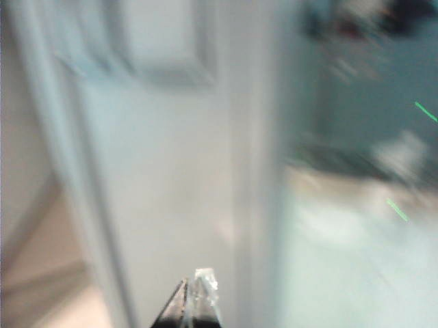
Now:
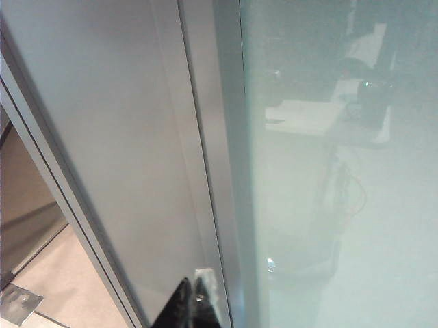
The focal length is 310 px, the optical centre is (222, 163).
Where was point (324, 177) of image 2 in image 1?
out of view
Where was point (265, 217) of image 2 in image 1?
out of view
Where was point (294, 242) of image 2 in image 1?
out of view
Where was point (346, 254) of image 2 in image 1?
out of view
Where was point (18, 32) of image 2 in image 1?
[108, 188]
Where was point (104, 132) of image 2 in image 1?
[160, 267]
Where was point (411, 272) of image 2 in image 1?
out of view
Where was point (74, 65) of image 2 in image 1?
[146, 218]
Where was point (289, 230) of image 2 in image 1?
out of view
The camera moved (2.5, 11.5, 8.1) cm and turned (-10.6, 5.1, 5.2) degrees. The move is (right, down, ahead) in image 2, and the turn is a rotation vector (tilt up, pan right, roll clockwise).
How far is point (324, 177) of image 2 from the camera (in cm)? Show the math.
Match in image 1: out of view, so can't triangulate
Depth ≈ 36.3 cm
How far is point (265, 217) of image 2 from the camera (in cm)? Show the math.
Match in image 1: out of view, so can't triangulate
Depth ≈ 43.1 cm
